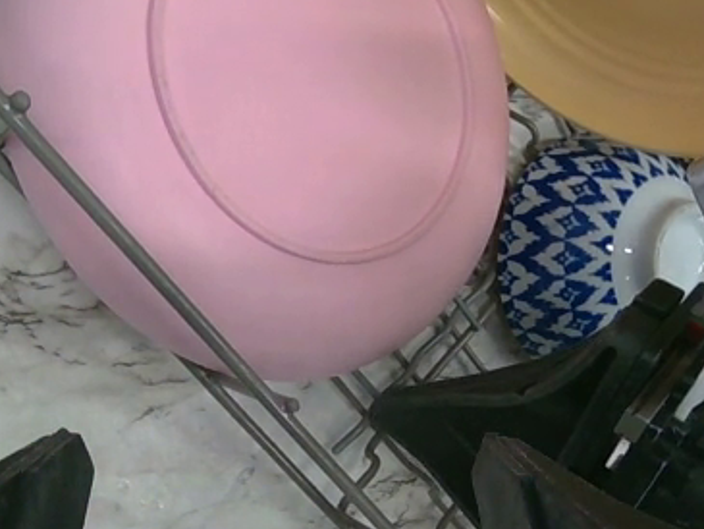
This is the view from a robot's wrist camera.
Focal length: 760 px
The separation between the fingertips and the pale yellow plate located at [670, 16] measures 23 centimeters.
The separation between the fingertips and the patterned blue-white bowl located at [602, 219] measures 23 centimeters.
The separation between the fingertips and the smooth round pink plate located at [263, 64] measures 14 centimeters.
